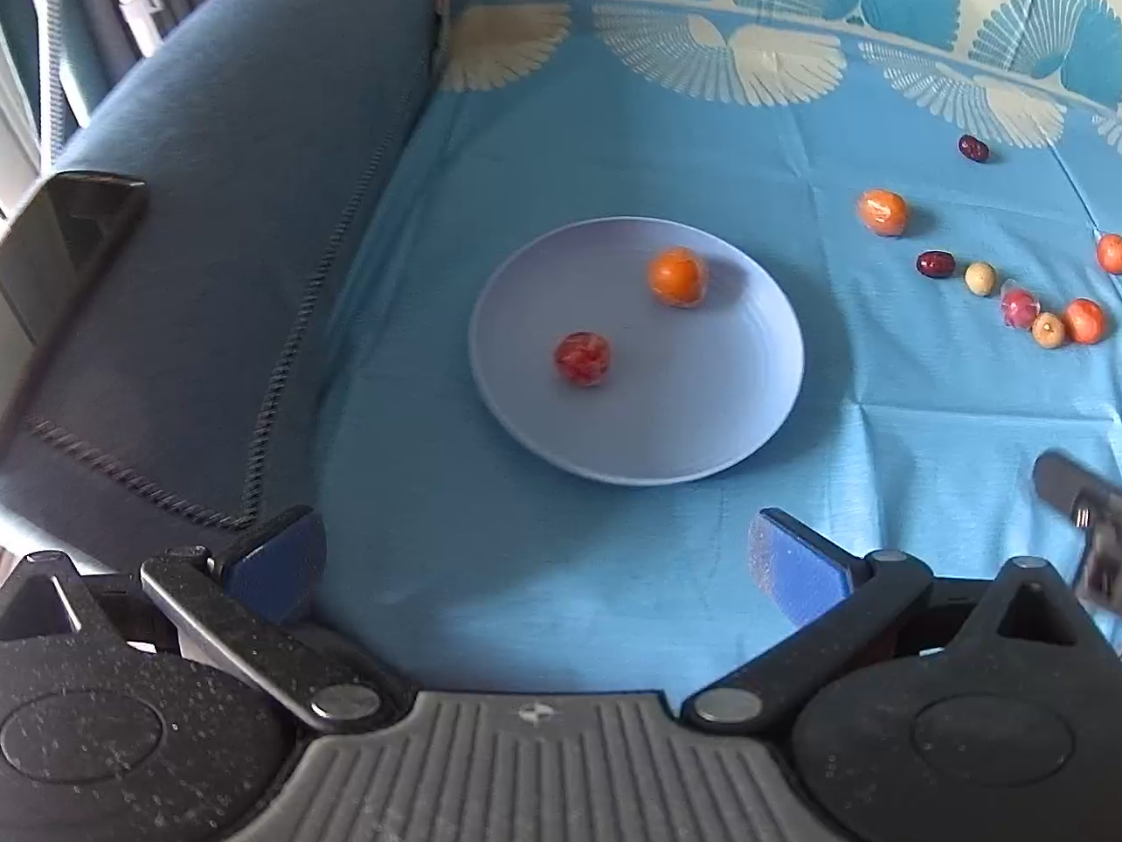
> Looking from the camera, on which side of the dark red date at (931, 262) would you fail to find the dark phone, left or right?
right
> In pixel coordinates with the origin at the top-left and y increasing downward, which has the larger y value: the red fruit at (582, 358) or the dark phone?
the red fruit
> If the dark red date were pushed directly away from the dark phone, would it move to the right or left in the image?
right
